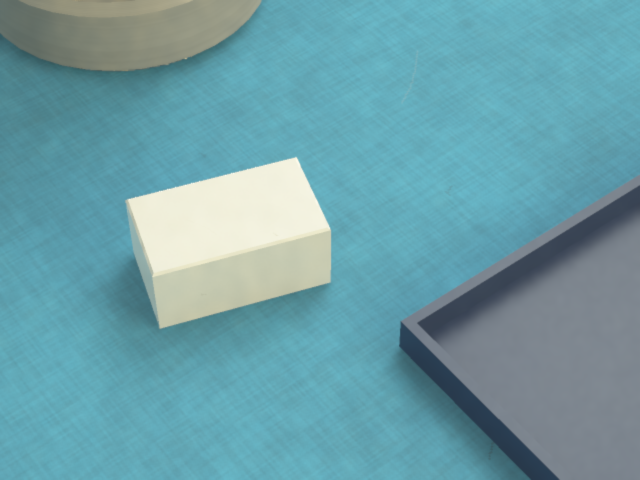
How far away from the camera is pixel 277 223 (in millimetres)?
463

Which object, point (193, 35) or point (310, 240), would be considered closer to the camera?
point (310, 240)

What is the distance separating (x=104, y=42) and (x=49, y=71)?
0.031 m

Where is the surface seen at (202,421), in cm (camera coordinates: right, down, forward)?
(-3.8, 5.8, 44.6)

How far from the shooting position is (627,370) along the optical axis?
455 millimetres

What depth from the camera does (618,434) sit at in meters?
0.438

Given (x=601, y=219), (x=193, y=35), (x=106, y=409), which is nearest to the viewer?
(x=106, y=409)

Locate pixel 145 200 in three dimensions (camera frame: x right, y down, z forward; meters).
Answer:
(-0.059, -0.013, 0.471)

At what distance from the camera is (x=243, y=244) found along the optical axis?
1.500ft

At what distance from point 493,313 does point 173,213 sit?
11.3cm

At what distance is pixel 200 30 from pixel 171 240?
0.124 m

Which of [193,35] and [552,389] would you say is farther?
[193,35]

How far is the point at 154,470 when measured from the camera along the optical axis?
434 mm

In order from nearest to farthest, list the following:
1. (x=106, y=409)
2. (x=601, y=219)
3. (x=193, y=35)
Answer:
(x=106, y=409), (x=601, y=219), (x=193, y=35)

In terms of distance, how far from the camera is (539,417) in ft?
1.452

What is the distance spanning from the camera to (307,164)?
522mm

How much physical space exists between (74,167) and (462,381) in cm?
17.5

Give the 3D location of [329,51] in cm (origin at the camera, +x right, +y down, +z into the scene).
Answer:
(0.4, -7.7, 56.4)

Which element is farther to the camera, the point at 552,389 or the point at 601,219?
the point at 601,219

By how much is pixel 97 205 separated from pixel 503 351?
158 mm

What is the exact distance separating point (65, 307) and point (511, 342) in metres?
0.152

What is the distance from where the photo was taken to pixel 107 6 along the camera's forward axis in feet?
1.741

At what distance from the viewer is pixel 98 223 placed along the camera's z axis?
1.649 feet
